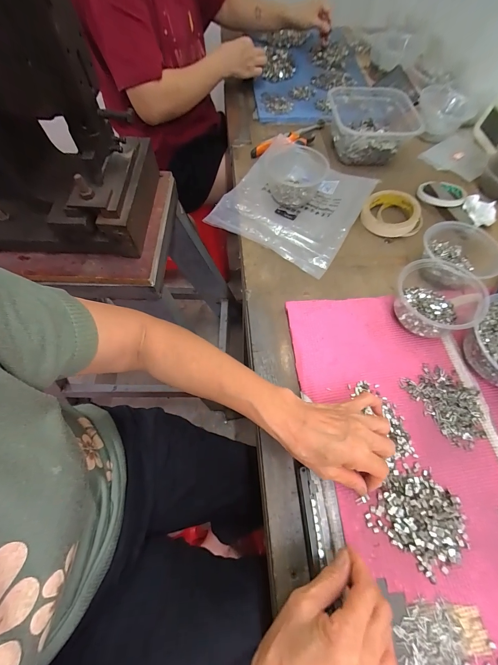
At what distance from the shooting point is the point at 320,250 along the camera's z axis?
49.2 cm

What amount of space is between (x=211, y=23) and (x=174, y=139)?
316 mm

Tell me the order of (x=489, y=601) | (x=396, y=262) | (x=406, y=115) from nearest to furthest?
(x=489, y=601), (x=396, y=262), (x=406, y=115)

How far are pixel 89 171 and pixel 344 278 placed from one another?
17.98 inches

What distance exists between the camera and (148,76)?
64.3 centimetres

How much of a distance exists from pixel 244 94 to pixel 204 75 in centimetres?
10.6

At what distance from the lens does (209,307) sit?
3.924ft

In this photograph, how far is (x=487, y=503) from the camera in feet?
1.03

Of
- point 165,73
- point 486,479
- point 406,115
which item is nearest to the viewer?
point 486,479

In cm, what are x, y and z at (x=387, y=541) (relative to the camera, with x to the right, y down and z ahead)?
(14.7, 22.1, 29.7)

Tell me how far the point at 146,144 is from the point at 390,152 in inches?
19.03

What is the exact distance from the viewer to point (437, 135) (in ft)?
2.08

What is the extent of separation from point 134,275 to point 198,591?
0.48 meters

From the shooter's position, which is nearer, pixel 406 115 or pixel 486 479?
pixel 486 479

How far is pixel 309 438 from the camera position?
0.28 metres

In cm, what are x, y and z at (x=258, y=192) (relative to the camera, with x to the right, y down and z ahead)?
(2.0, -27.0, 55.5)

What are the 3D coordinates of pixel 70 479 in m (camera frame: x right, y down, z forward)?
(-0.157, 0.130, 0.257)

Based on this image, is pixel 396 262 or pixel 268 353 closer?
pixel 268 353

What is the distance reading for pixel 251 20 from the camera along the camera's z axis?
0.74 metres

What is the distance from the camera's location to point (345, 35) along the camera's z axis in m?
0.78

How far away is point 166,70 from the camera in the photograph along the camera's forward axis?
0.58 m

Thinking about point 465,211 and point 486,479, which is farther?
point 465,211

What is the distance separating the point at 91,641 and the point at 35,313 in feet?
1.25
